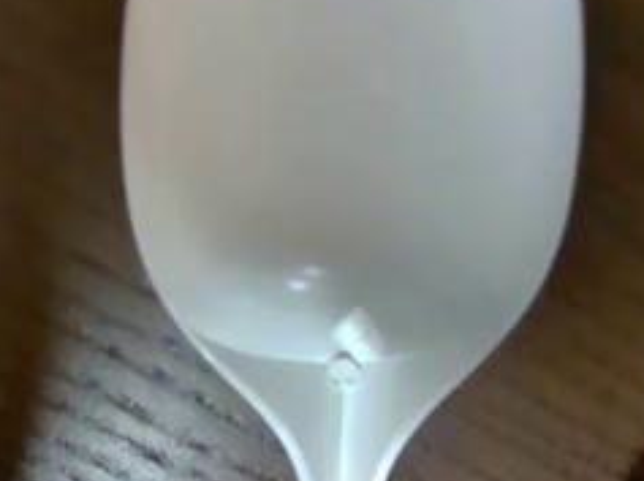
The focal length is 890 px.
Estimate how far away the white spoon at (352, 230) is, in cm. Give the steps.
True size ≈ 3.8 cm
Endpoints: (137, 230), (561, 230)
Apparent size = 561 - 137 = 424 px
Depth = focal length × true size / apparent size = 890 × 3.8 / 424 = 8.0 cm
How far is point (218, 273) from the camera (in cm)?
7.6
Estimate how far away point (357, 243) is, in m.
0.08
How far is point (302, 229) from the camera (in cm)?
7.8
